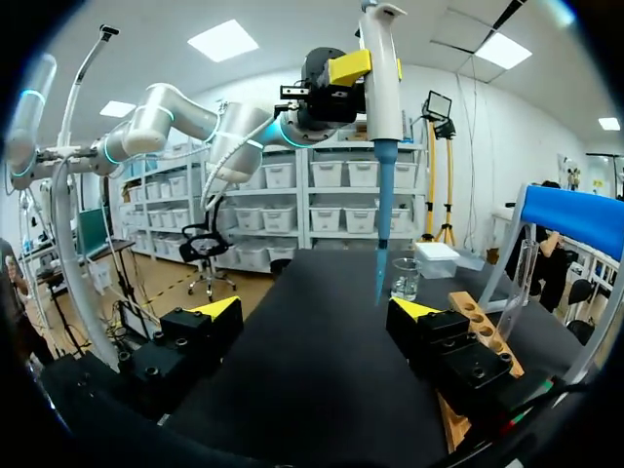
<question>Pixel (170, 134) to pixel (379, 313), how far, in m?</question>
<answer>3.87</answer>
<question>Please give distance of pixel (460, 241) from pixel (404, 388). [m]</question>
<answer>2.61</answer>
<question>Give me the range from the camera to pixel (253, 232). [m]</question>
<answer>2.06</answer>
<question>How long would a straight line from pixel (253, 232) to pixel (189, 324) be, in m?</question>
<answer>2.08</answer>
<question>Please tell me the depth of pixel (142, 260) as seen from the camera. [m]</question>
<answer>2.48</answer>
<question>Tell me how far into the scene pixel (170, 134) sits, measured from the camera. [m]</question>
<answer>2.60</answer>
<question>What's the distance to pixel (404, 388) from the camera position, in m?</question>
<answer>0.19</answer>
